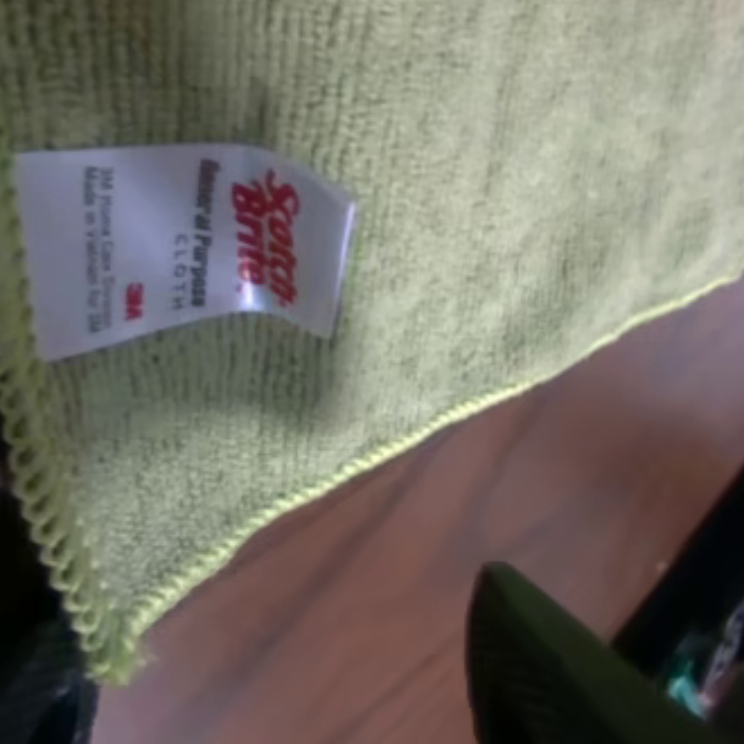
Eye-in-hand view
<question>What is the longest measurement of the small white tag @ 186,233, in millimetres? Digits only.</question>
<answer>38</answer>
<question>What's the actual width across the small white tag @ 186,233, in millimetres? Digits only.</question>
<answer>21</answer>
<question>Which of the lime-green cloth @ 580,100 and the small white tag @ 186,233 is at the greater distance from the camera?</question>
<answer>lime-green cloth</answer>
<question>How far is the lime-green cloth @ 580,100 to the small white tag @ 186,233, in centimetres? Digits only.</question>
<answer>8.4</answer>
